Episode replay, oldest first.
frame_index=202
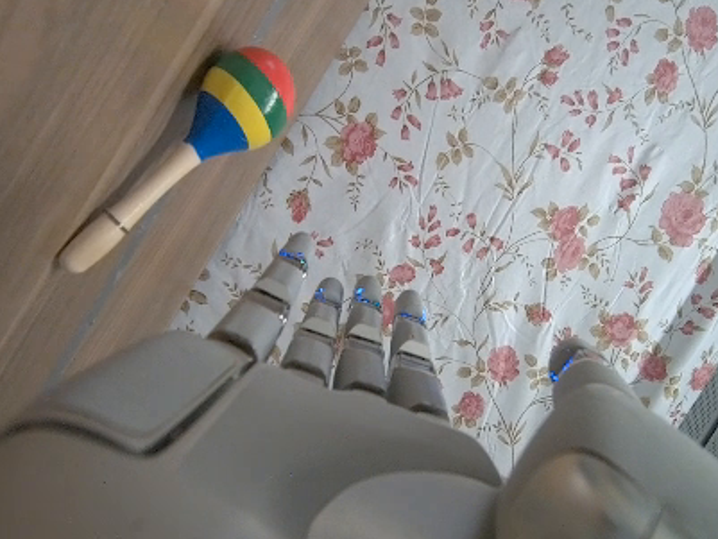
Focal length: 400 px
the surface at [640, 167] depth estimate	63.8 centimetres
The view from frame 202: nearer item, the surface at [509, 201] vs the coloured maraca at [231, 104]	the coloured maraca at [231, 104]
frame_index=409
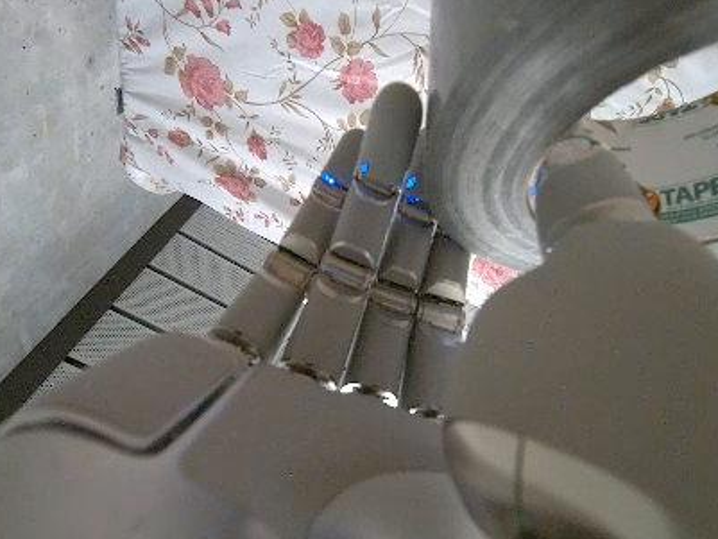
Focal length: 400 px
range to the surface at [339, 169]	12.6 centimetres
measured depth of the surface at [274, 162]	68.3 centimetres
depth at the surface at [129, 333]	112.0 centimetres
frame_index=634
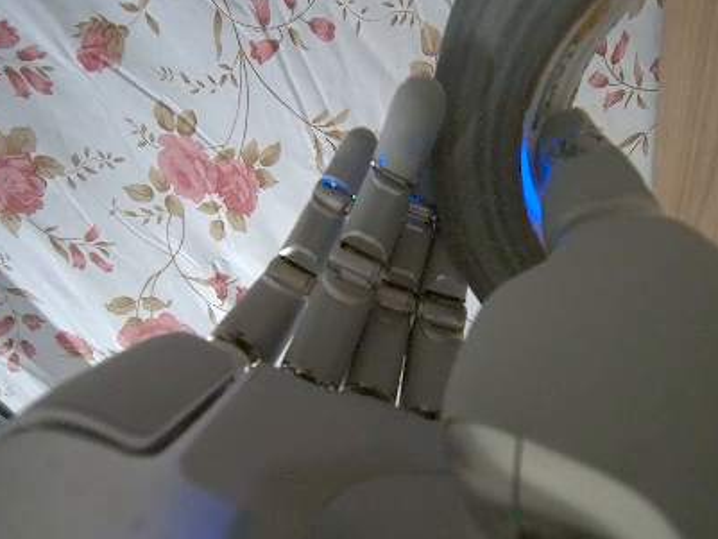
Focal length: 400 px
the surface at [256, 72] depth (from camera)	35.2 centimetres
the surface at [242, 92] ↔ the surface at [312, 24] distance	7.8 centimetres
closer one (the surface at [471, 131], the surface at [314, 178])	the surface at [471, 131]
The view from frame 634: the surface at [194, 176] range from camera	38.0 centimetres
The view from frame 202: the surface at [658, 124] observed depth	63.7 centimetres
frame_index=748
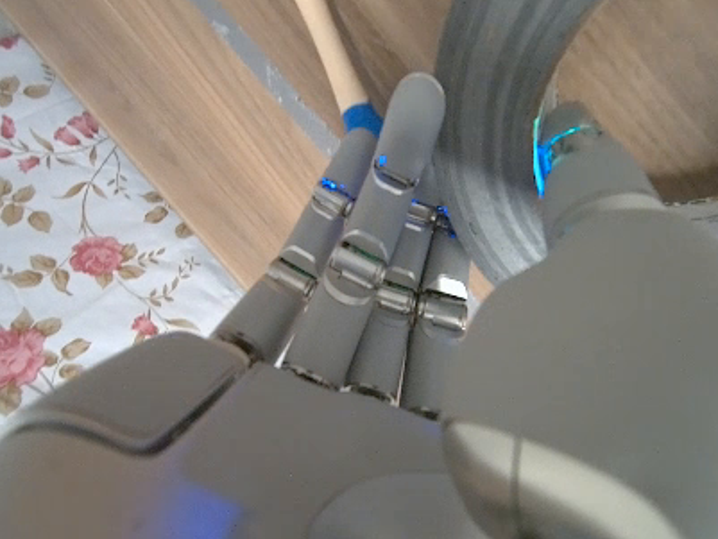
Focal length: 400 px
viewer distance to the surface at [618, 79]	14.1 centimetres
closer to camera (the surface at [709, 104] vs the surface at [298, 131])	the surface at [709, 104]
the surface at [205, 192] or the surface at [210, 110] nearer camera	the surface at [210, 110]
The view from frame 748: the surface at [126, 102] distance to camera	33.5 centimetres
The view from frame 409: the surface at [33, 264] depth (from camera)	81.1 centimetres
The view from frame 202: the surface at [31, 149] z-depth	17.9 centimetres
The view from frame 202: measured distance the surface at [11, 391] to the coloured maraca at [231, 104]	23.8 centimetres
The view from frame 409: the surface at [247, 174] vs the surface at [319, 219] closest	the surface at [319, 219]
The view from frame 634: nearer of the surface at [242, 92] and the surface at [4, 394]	the surface at [242, 92]
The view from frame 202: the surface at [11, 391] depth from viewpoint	27.9 centimetres
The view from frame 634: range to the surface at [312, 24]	34.4 centimetres
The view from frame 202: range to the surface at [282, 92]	28.0 centimetres
